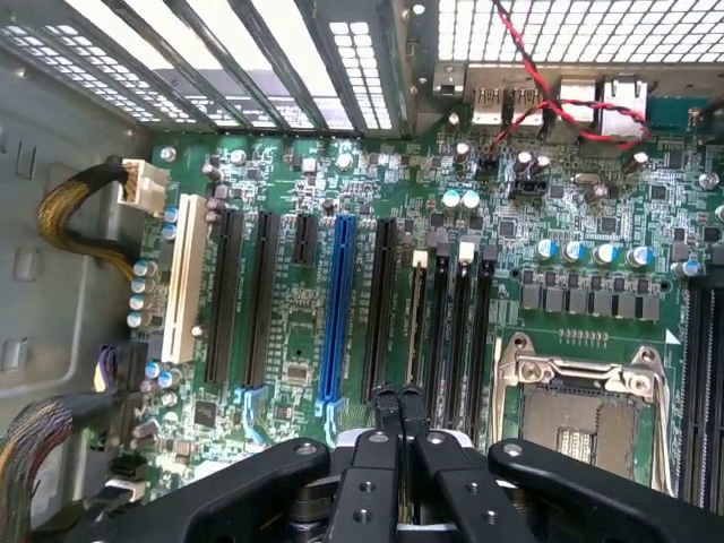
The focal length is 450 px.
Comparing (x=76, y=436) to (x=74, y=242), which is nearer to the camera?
(x=74, y=242)

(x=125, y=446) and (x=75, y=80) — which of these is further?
(x=125, y=446)

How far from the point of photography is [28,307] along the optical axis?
189 mm

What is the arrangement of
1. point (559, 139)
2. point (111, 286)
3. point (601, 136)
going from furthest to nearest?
point (111, 286) → point (559, 139) → point (601, 136)

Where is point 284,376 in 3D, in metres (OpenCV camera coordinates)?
(-0.039, 0.051, 0.227)

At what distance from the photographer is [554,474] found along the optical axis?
91 millimetres

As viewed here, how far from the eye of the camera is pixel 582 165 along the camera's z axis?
0.210 m

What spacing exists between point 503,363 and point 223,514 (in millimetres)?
157

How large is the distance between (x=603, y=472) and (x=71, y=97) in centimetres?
24.4

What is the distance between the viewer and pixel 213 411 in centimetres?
23.1

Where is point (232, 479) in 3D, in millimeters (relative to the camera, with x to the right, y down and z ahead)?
(-26, 41, 89)

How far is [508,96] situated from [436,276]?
0.091 meters

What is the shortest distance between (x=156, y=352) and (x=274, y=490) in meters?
0.168

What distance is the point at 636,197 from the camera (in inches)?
8.09

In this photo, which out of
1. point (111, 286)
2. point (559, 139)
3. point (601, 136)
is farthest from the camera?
point (111, 286)

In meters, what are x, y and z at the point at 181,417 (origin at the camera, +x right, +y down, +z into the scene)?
(-0.095, 0.075, 0.234)

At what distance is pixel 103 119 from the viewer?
219 millimetres

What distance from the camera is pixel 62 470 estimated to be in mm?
217

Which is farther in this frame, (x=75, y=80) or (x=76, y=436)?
(x=76, y=436)

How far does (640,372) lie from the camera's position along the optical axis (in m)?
0.196

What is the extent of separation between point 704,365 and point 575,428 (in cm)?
6.1

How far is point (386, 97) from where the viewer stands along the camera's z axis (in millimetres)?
181

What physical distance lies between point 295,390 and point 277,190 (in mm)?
104
